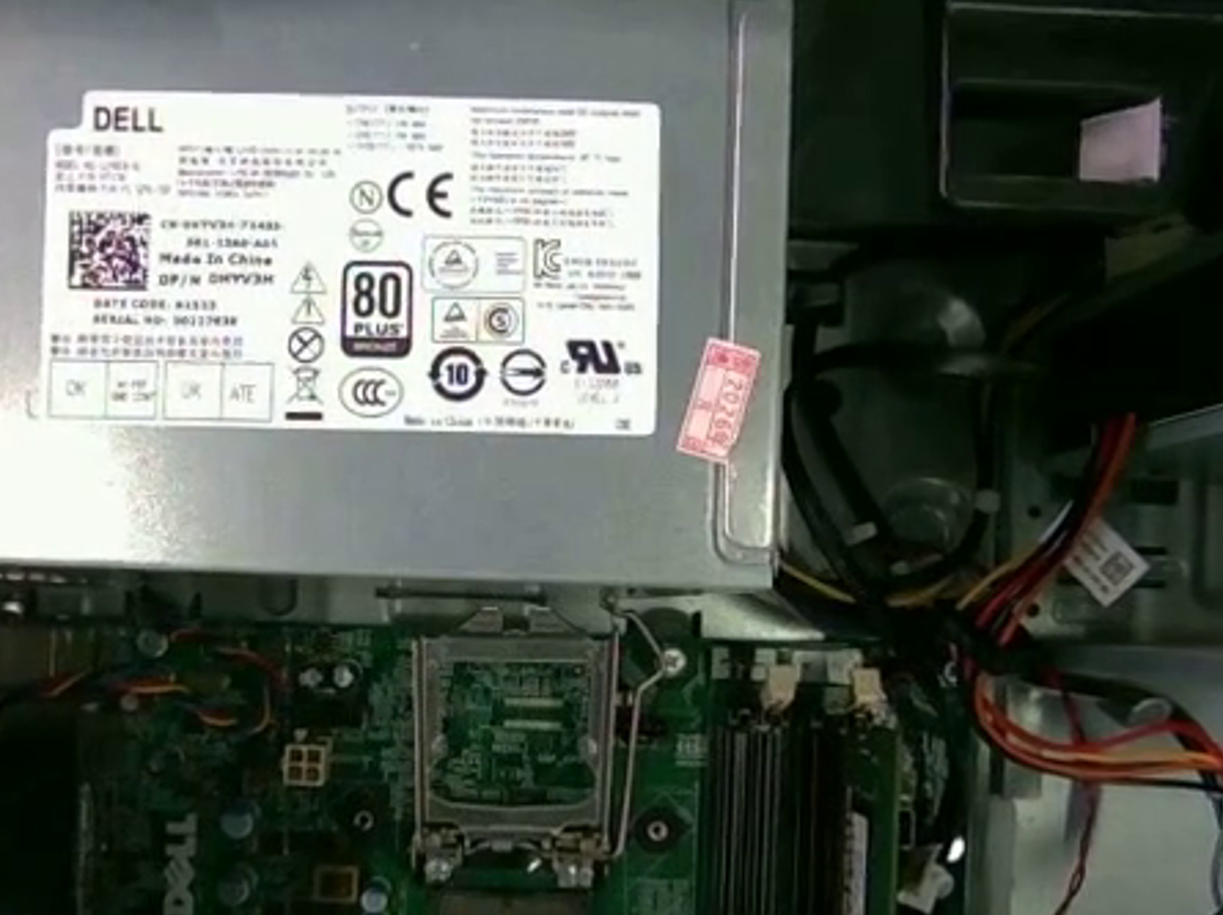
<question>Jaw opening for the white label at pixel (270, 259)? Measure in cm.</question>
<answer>4.2 cm</answer>
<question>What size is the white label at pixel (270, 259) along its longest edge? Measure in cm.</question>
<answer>About 7.8 cm, I think.</answer>
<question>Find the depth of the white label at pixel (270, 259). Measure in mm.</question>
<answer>It's about 137 mm away.</answer>
